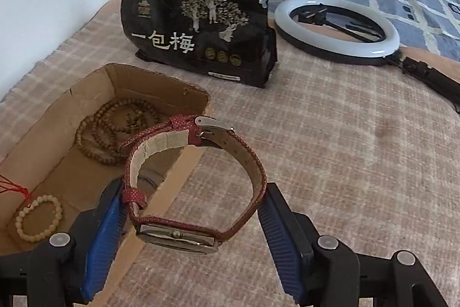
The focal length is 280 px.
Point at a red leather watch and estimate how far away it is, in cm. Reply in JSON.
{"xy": [181, 131], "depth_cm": 12.3}
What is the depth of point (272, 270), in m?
0.218
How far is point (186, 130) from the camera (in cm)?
12.3
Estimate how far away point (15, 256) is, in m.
0.069
